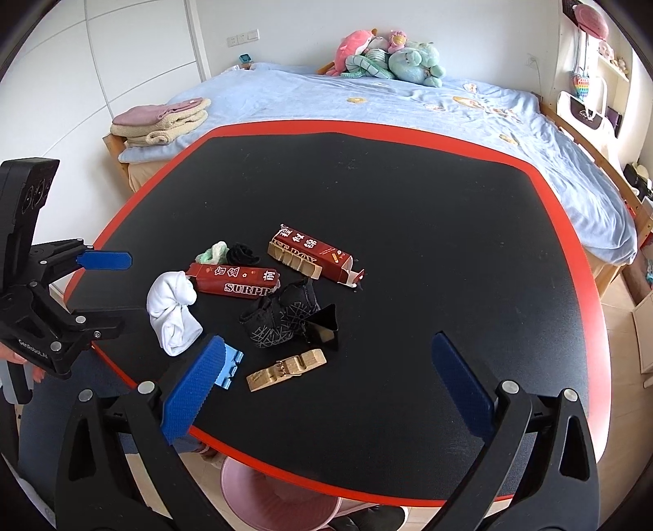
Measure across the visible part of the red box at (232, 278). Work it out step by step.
Physical size ~ 2.6 cm
Endpoints: (231, 296), (234, 266)
Size in pixels = sqrt((234 - 231)**2 + (296 - 266)**2) = 30 px
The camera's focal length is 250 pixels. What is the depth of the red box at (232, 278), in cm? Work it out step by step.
Depth = focal length * physical size / size in pixels = 250 * 2.6 / 30 = 21.7 cm
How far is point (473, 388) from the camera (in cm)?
6.8
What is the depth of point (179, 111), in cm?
61.0
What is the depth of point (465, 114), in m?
0.67
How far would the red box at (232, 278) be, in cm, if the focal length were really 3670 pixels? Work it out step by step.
Depth = focal length * physical size / size in pixels = 3670 * 2.6 / 30 = 318.1 cm
